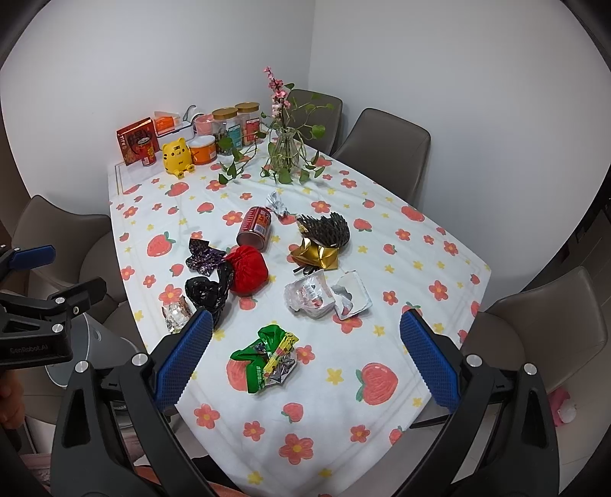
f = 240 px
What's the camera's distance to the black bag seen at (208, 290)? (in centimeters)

36.5cm.

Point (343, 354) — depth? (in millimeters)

384mm.

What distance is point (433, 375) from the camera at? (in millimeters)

74mm.

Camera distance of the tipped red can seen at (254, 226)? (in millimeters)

492mm.

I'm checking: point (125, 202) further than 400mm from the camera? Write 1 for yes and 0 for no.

1

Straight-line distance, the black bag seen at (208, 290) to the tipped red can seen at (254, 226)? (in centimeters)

18.1cm.

